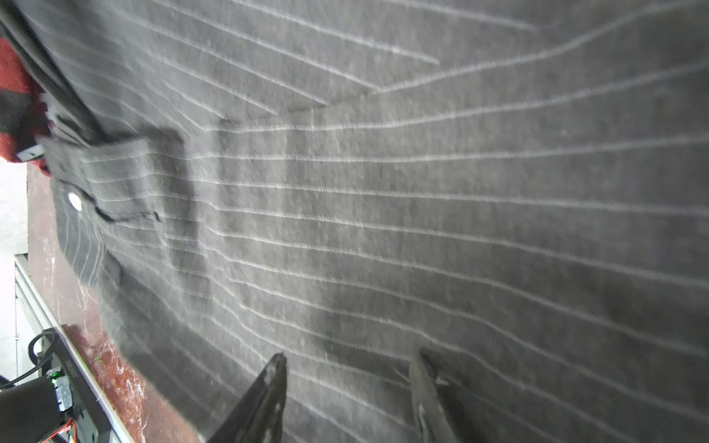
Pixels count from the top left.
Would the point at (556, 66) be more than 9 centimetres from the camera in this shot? no
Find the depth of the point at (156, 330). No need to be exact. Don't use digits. eighteen centimetres
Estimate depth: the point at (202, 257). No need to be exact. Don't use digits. fourteen centimetres
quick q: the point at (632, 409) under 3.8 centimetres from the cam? no
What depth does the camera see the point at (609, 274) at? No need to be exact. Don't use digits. six centimetres
